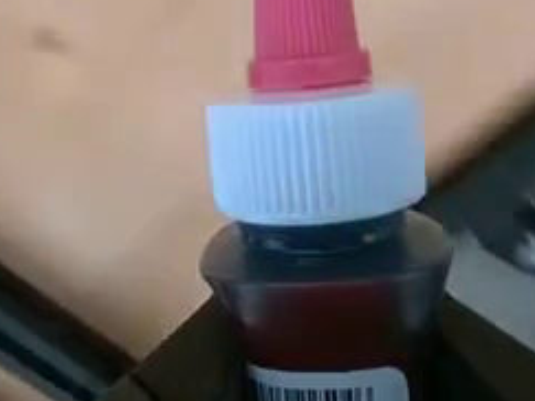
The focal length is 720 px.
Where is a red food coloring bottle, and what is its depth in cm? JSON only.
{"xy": [326, 263], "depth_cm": 7.7}
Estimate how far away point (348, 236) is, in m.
0.079
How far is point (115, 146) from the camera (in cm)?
21.9
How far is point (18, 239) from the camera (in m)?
0.233
